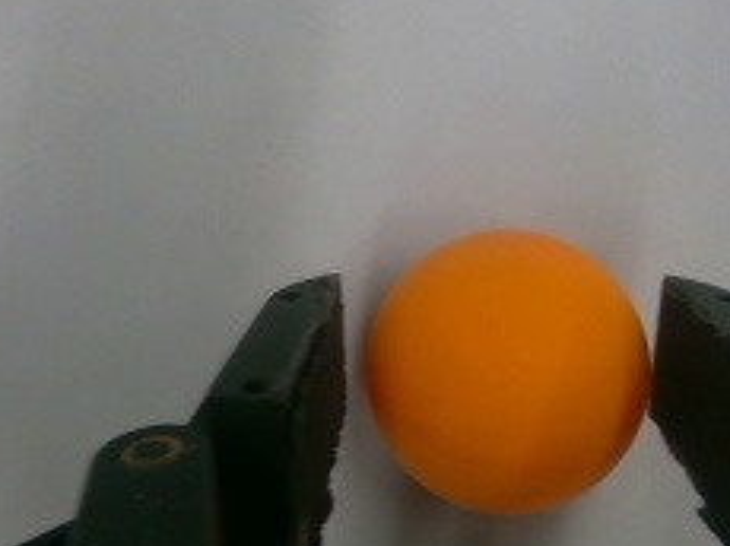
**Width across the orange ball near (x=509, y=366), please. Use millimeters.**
~34 mm

